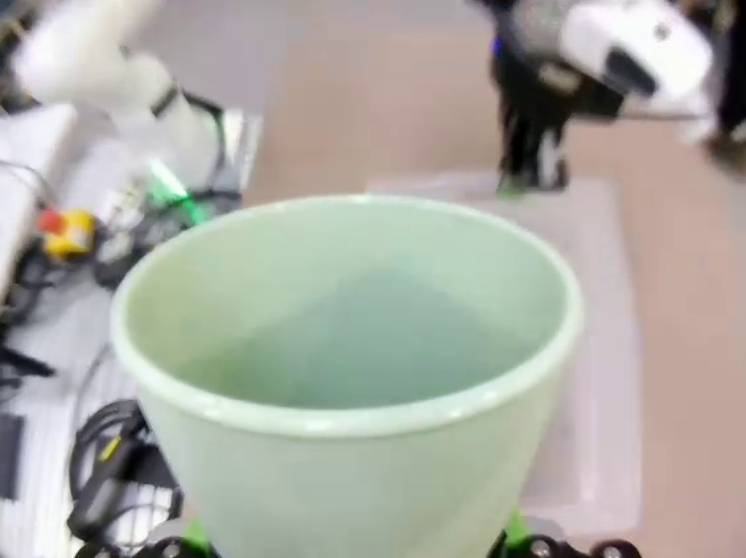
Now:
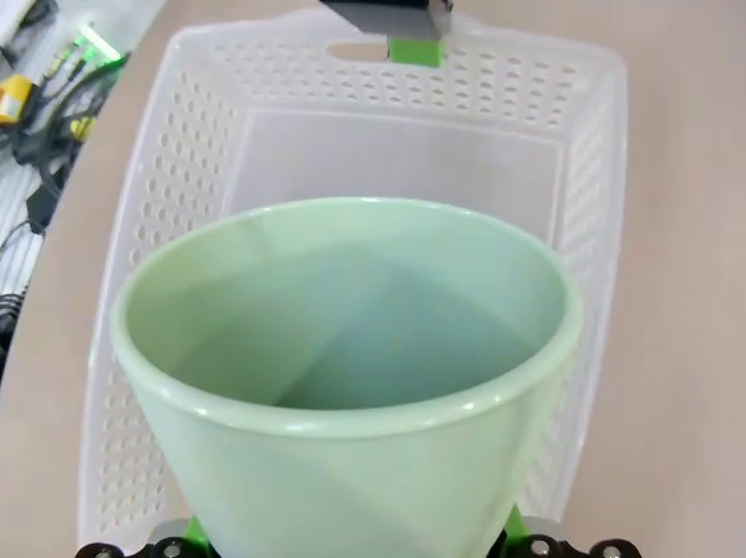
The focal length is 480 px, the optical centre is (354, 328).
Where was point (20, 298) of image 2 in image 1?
[139, 401]
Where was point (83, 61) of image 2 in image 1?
[151, 196]
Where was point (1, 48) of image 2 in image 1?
[44, 182]
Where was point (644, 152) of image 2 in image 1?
[613, 215]
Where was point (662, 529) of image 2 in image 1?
[683, 420]
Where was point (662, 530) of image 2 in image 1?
[684, 421]
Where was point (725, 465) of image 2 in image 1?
[706, 376]
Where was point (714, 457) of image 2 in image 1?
[698, 373]
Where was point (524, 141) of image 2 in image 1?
[548, 225]
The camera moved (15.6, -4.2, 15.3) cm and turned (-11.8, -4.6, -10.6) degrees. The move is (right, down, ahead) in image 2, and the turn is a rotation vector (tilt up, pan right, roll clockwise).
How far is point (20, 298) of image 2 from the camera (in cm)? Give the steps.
In image 1: (139, 401)
Lens distortion: too large to triangulate
Depth ≈ 48.0 cm
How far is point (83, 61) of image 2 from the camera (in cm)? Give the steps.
In image 1: (151, 196)
Lens distortion: too large to triangulate
Depth ≈ 50.9 cm
